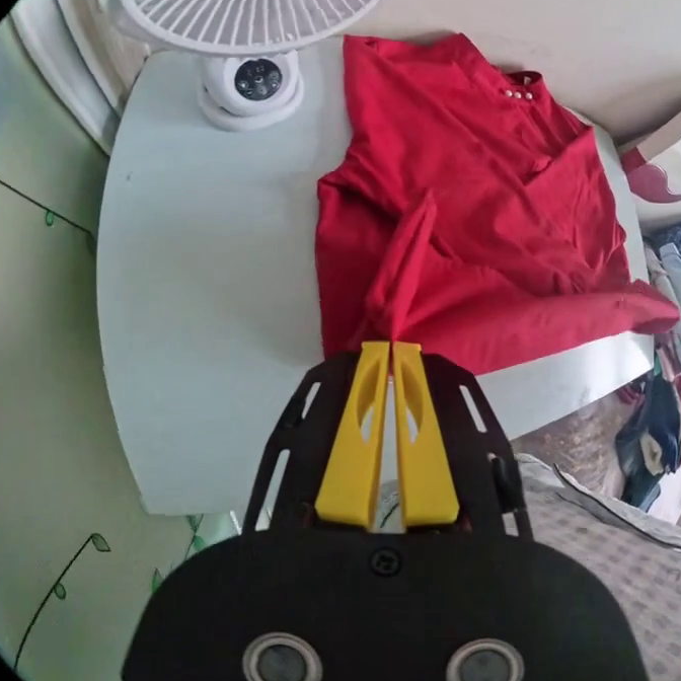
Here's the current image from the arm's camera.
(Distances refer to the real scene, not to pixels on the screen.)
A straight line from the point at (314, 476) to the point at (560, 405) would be 380 mm long.
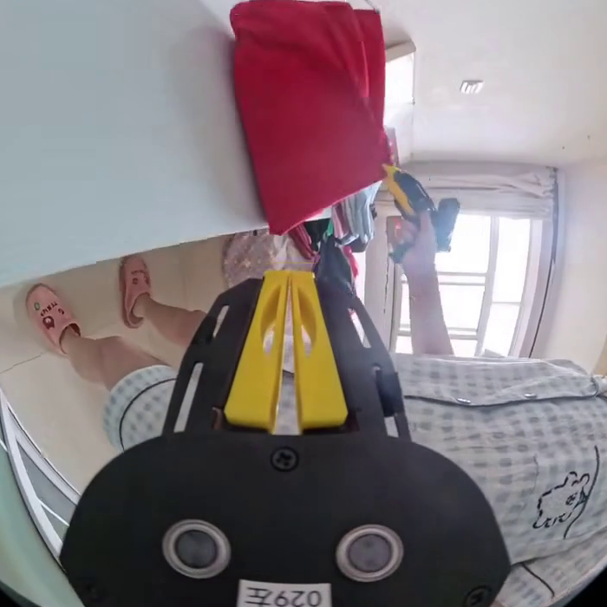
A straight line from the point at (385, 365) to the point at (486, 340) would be 3669 mm long.
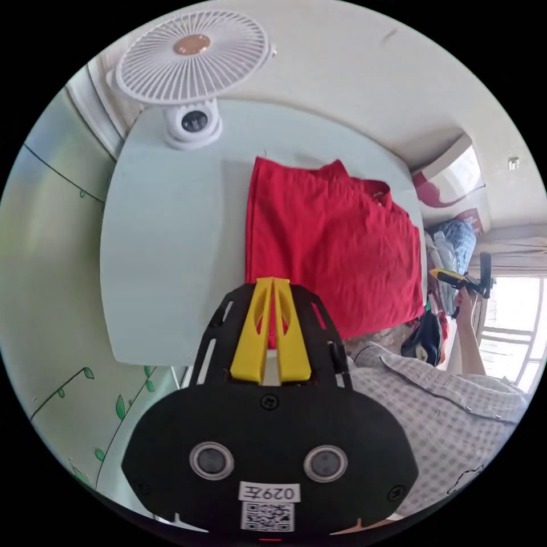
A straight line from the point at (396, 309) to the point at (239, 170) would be 460 mm long.
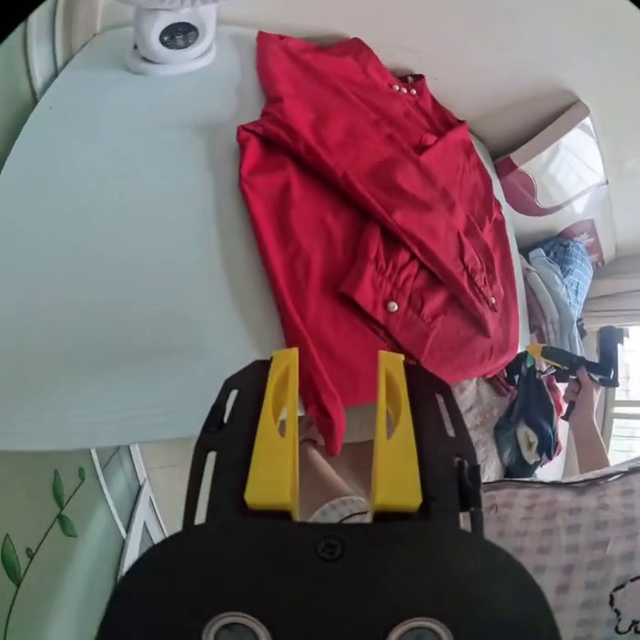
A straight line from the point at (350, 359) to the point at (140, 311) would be 187 mm long.
